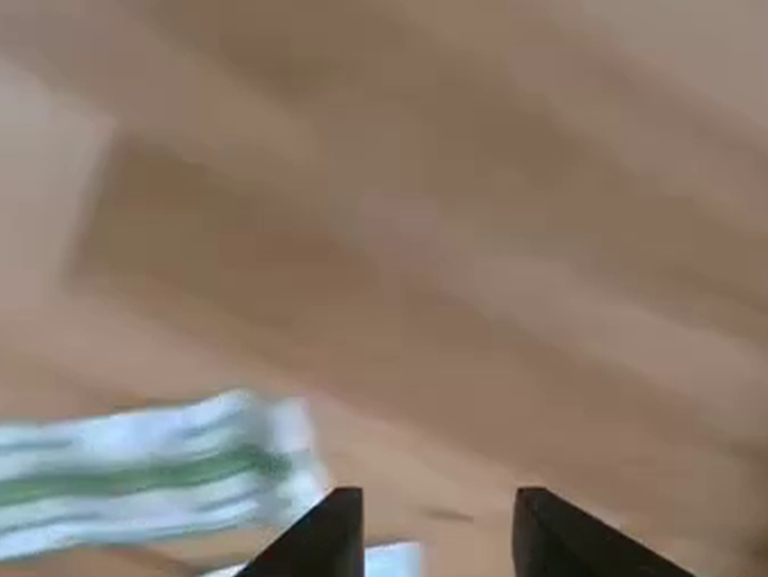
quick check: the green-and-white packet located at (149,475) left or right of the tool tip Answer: left
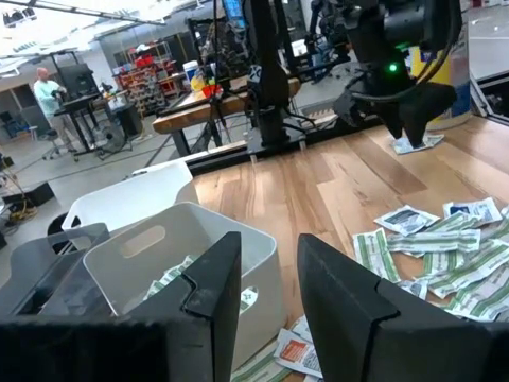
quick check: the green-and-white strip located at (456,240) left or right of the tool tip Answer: right
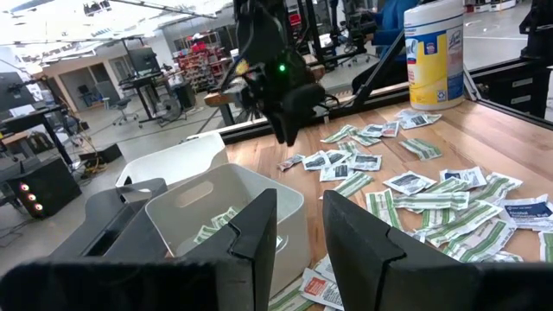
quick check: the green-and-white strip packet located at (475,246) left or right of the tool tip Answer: right
